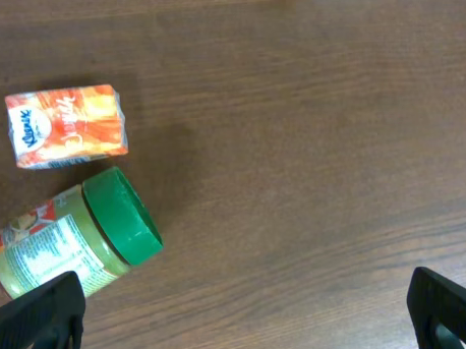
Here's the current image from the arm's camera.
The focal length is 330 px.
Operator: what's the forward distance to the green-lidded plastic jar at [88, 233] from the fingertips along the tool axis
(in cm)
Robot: Around 8.4 cm to go.
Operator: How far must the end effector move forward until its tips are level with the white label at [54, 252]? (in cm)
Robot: It's 7.5 cm.
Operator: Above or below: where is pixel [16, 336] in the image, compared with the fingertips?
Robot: In the image, pixel [16, 336] is below the fingertips.
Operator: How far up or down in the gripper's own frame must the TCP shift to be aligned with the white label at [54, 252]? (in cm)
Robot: The gripper should go 5.0 cm down.
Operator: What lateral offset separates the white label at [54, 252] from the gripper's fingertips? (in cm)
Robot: 10.9 cm left or so.
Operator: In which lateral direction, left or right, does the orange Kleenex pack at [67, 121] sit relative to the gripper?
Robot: Looks like left.
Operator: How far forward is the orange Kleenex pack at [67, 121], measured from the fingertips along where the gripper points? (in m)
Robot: 0.159 m forward.
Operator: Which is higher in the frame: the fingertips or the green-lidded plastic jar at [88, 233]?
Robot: The green-lidded plastic jar at [88, 233] is higher in the frame.
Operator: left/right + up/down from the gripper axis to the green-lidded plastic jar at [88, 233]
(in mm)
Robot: You'd move 92 mm left and 44 mm down.
